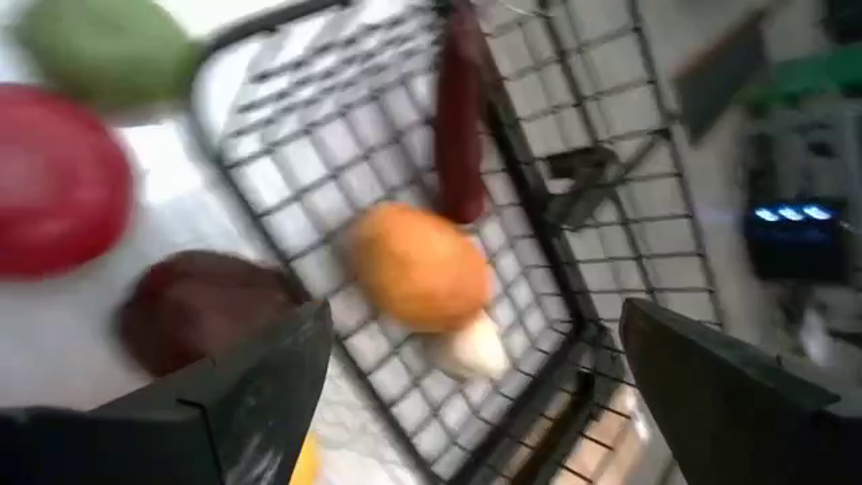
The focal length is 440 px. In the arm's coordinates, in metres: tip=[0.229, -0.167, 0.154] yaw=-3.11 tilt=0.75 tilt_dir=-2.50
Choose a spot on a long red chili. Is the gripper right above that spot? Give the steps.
Long red chili: pixel (458, 121)
Where the gripper would land: (280, 289)
Offset right in the picture ≈ 0.092 m
Offset up in the picture ≈ 0.099 m
Picture right, in the arm's axes = (cos(yaw), sin(yaw)) = (cos(-3.11), sin(-3.11)) = (-1.000, -0.032)
Picture up, in the arm's axes = (-sin(yaw), cos(yaw)) = (0.032, -1.000)
Move = offset right × picture right + offset up × picture up = 0.092 × (-1.000, -0.032) + 0.099 × (0.032, -1.000) = (-0.089, -0.102) m
New position = tip + move = (0.229, -0.167) + (-0.089, -0.102) = (0.140, -0.269) m
Length of the move = √((-0.089)² + (-0.102)²) = 0.135 m
Lined up (within 0.02 m)? 0.135 ≥ 0.02, so no
